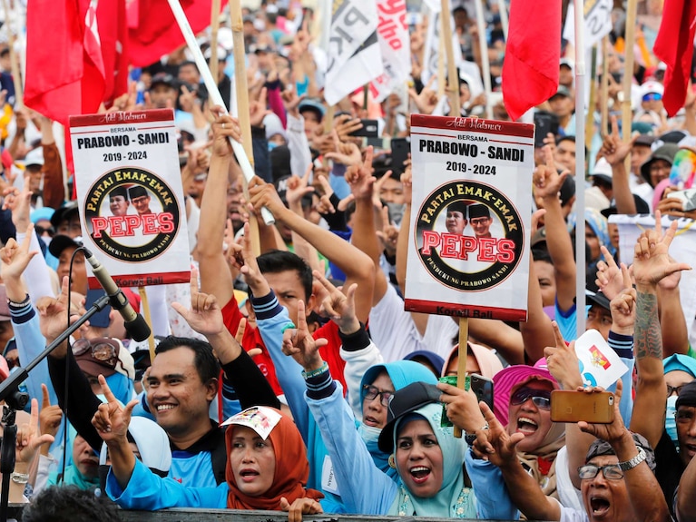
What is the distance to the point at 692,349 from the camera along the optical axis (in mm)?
13277

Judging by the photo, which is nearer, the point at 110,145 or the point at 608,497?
the point at 608,497

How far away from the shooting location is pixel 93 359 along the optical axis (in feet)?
36.6

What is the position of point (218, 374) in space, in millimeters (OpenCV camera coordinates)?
(-573, 501, 10376)

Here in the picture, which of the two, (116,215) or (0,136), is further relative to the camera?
(0,136)

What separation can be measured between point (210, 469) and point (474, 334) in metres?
2.45

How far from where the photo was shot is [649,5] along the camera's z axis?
107 ft

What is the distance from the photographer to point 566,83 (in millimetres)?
25917

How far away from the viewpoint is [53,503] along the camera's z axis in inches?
275

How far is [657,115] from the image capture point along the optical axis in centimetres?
2512

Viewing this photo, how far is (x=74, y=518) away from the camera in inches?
272

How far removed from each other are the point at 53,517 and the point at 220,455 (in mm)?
2852

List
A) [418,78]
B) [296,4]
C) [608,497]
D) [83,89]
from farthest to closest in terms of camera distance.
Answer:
[296,4]
[418,78]
[83,89]
[608,497]

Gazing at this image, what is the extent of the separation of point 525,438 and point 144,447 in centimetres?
158

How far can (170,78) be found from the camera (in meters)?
26.8

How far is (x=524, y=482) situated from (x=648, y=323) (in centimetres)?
115

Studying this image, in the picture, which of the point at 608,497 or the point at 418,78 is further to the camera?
the point at 418,78

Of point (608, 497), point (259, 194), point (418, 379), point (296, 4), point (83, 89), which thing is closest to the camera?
point (608, 497)

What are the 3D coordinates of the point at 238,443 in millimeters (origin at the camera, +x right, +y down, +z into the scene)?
(-420, 698, 8993)

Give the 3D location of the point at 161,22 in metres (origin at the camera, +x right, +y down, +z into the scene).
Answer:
(-1.29, -1.66, 16.30)

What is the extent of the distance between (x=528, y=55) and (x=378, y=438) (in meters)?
2.56

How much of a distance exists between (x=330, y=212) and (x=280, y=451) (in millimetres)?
6003

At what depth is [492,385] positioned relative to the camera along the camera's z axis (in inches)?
385
